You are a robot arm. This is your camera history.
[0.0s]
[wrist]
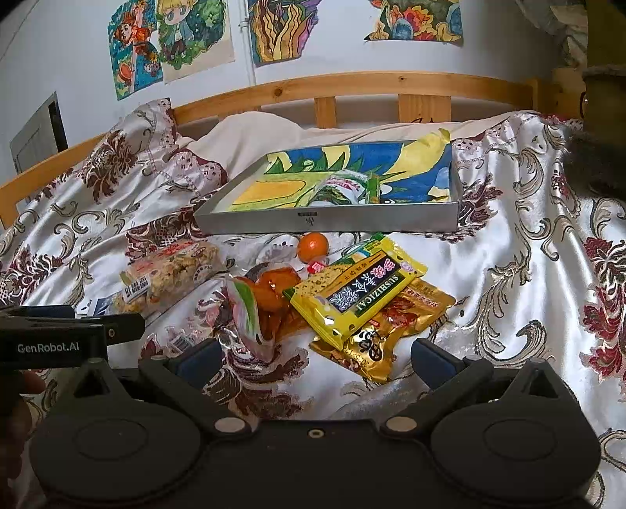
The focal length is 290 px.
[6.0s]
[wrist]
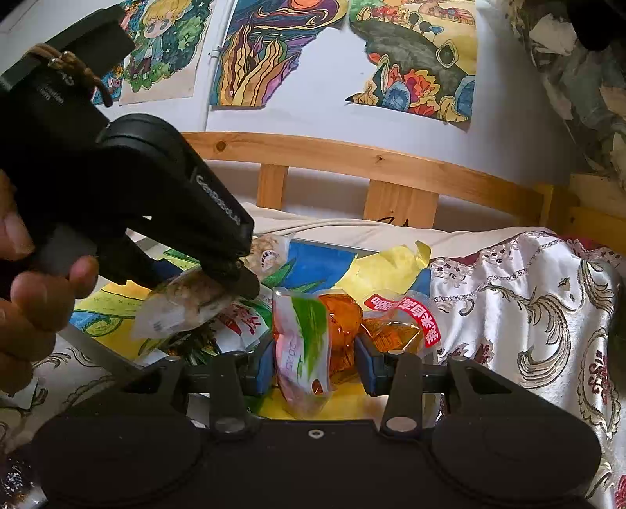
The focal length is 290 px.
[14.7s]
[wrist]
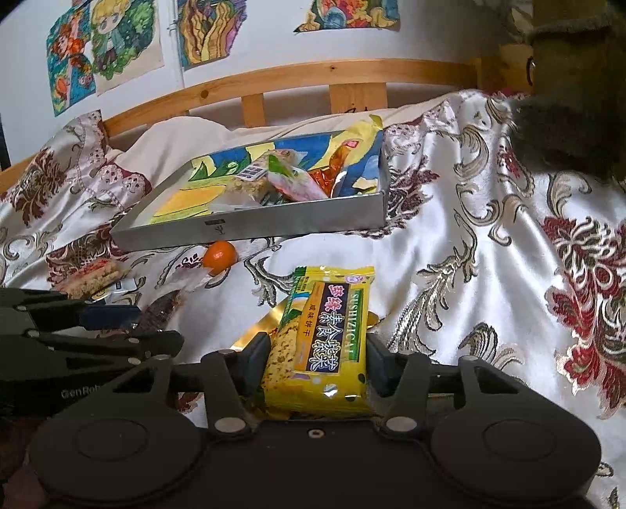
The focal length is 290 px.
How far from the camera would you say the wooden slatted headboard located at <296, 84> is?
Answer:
~51.6 cm.
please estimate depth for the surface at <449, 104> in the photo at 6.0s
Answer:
~44.3 cm.
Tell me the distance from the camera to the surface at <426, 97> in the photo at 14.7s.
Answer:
~51.2 cm.
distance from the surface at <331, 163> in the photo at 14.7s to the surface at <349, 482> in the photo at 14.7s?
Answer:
~30.7 cm.
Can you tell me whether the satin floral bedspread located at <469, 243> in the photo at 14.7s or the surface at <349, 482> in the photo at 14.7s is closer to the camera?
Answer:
The surface at <349, 482> in the photo at 14.7s.
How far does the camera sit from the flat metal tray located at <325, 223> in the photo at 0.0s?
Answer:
~33.1 cm.
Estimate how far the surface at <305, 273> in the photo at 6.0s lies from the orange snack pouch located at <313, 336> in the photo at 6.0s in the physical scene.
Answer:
~22.3 cm.
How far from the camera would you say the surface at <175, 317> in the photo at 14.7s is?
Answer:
~19.9 cm.
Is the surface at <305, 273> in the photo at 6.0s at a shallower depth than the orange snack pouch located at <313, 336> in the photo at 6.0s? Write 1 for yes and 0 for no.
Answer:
0
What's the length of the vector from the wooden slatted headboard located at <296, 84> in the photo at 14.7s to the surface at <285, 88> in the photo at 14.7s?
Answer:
~2.6 cm.
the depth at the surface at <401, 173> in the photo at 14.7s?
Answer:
~35.0 cm.
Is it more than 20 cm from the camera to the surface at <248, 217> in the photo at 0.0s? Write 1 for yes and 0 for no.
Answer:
1
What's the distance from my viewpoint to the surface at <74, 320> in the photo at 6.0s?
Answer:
~22.2 cm.
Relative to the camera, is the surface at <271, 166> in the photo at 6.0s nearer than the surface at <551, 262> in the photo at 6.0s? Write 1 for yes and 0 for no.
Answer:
0
